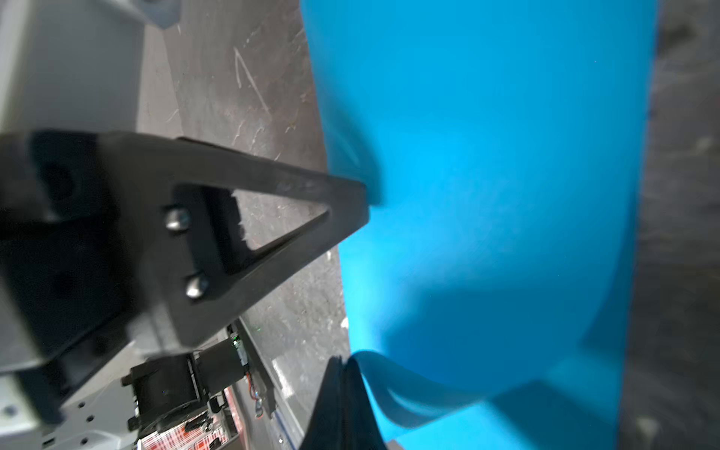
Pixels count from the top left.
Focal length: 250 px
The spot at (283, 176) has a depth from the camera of 85 mm.
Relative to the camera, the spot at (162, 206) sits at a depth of 72 mm.
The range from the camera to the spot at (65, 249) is 62 mm.
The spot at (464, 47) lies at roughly 62 mm from the camera.
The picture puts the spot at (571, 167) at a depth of 53 mm.
